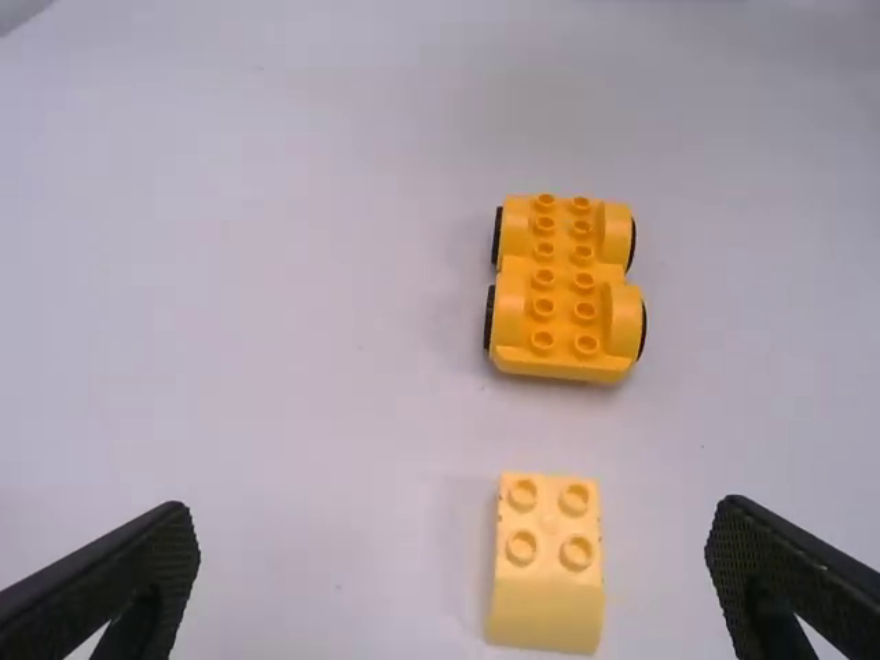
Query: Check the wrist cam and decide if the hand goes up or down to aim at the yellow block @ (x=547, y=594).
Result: Down, in its own frame.
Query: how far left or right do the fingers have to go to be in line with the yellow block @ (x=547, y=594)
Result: Probably 3 cm to the right.
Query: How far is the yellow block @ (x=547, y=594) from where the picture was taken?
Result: Close to 15 cm.
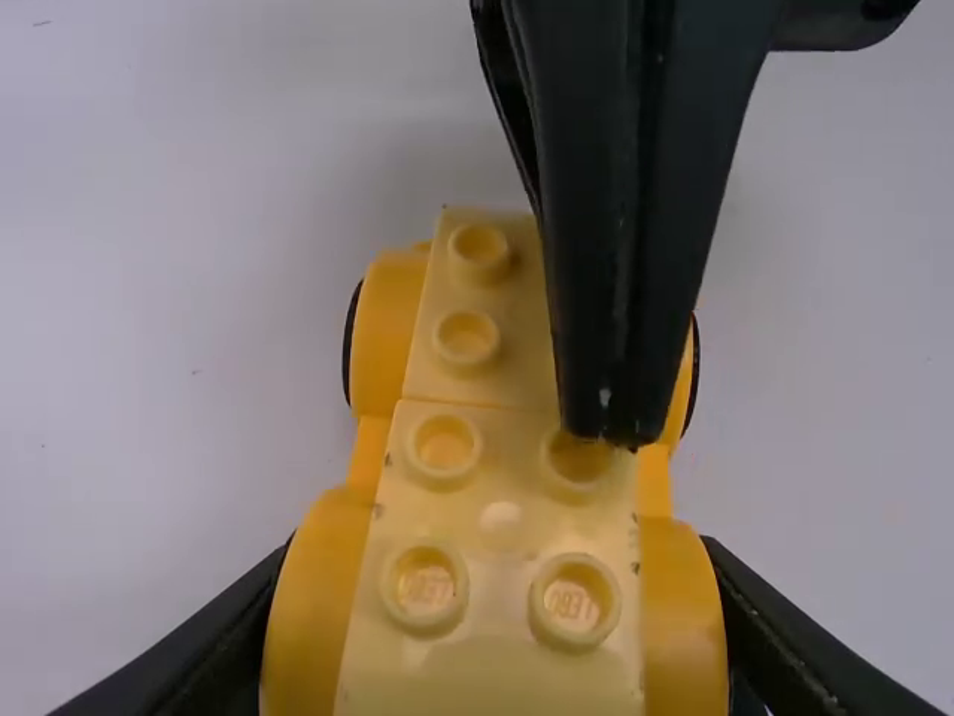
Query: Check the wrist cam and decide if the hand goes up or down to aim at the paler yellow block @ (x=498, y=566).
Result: Up, in its own frame.
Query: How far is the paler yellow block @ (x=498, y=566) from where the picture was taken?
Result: Close to 6 cm.
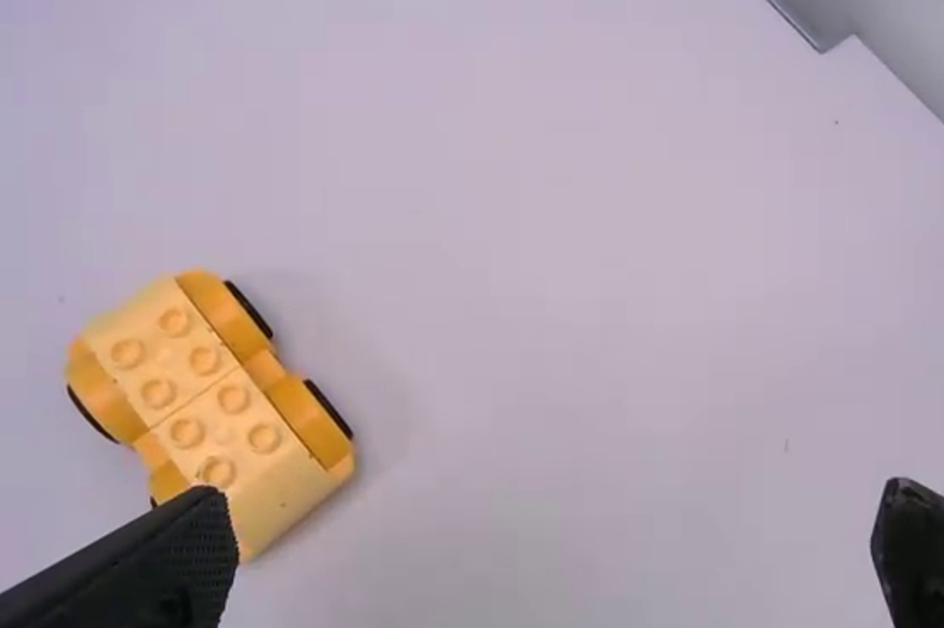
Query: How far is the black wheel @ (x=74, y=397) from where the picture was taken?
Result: Close to 21 cm.
